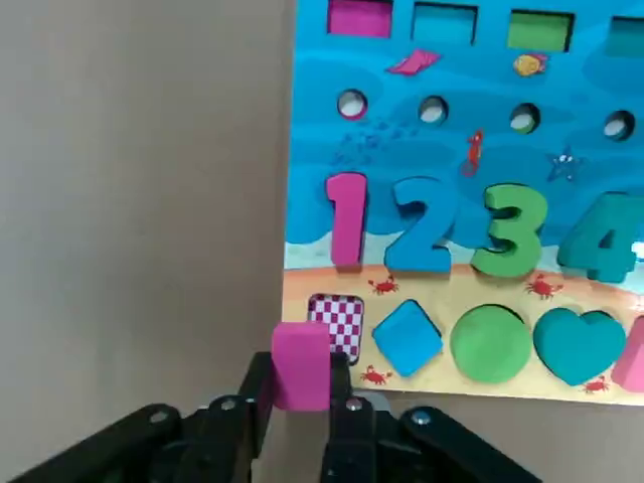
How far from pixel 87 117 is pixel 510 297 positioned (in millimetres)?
195

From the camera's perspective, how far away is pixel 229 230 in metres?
0.17

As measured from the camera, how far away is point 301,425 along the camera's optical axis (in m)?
0.19

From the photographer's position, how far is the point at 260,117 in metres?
0.16

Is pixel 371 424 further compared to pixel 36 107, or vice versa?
pixel 36 107

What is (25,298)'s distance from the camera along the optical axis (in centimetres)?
17.7

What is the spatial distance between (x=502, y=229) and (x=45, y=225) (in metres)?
0.20

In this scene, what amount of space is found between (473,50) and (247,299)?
13.7cm

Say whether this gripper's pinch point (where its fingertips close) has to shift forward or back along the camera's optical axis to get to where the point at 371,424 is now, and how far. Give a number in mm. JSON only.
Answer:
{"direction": "back", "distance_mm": 56}

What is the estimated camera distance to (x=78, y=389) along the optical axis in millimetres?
186

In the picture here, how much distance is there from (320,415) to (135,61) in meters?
0.17

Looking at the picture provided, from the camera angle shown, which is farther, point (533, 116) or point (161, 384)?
point (161, 384)

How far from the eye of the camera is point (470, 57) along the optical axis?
0.15 metres

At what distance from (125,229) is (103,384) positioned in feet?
0.25

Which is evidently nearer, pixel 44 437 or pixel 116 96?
pixel 116 96

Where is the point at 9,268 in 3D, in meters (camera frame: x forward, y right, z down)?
(0.175, -0.142, 0.010)

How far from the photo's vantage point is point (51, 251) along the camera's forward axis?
0.17 meters

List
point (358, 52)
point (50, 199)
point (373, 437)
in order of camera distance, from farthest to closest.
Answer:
point (50, 199)
point (358, 52)
point (373, 437)

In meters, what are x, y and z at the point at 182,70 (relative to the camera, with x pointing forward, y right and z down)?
(0.157, -0.057, -0.071)

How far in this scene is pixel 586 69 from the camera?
5.85 inches

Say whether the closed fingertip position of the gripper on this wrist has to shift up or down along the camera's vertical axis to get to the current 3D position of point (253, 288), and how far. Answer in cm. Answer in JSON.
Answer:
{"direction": "up", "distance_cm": 3.2}

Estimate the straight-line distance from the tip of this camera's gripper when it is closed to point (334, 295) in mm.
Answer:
35

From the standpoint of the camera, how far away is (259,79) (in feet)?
0.52

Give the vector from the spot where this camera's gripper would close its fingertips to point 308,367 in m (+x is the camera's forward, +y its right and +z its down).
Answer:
(-0.011, 0.003, -0.006)

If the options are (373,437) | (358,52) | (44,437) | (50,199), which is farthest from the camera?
(44,437)

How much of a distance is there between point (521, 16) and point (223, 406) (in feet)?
0.56

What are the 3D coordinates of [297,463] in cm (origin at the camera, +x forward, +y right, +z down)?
(19.1, -1.3, 10.7)
